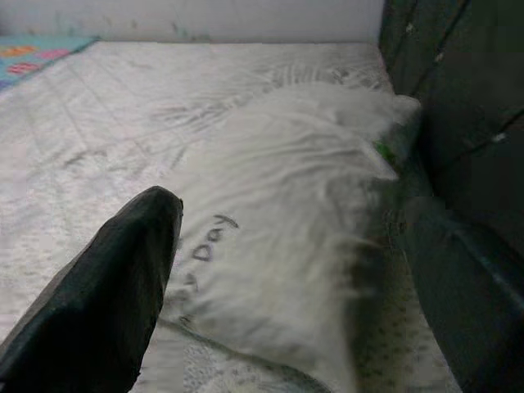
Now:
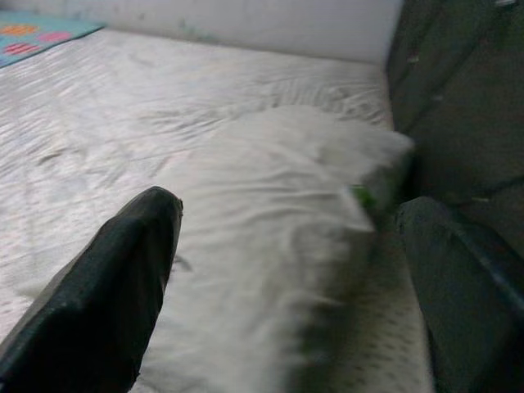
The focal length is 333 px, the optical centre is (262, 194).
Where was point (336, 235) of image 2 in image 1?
[366, 184]
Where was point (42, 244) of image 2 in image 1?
[82, 236]
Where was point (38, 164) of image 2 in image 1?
[62, 167]
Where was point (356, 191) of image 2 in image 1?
[377, 145]
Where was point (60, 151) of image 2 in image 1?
[81, 154]
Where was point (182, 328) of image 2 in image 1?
[239, 277]
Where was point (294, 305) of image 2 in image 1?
[339, 246]
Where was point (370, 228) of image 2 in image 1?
[395, 177]
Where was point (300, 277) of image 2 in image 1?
[340, 223]
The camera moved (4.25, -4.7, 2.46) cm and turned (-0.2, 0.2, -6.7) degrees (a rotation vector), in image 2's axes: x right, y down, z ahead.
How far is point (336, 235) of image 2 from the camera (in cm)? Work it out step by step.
Same point in image 1: (366, 184)
Lens distortion: small
Corrected for the turn = (366, 184) rotated by (0.2, -0.2, 6.7) degrees = (365, 195)
Parallax in y = 195 - 235 = -40 px
Pixels from centre = 195 - 194 = 1 px
Depth = (focal length * move down - pixels from centre * move ahead) / parallax = (333 * (-4.7) - 1 * 2.46) / (-40) = (-1565.1 - 2.46) / (-40) = -1567.56 / (-40) = 39.2 cm
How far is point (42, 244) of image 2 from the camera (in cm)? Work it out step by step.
Same point in image 1: (82, 236)
Lens distortion: small
Corrected for the turn = (82, 236) rotated by (0.2, -0.2, 6.7) degrees = (77, 214)
Parallax in x = 77 - 42 = 35 px
Pixels from centre = 77 - 262 = -185 px
Depth = (focal length * move right - pixels from centre * move ahead) / parallax = (333 * 4.25 - (-185) * 2.46) / 35 = (1415.25 - (-455.1)) / 35 = 1870.35 / 35 = 53.4 cm
